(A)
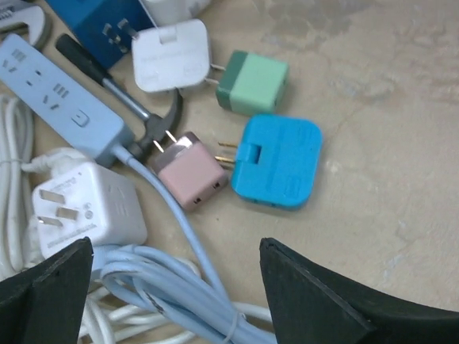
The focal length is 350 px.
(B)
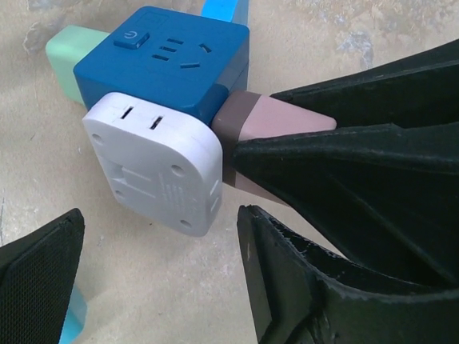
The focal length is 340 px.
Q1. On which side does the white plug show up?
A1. left

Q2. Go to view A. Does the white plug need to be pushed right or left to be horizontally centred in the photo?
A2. right

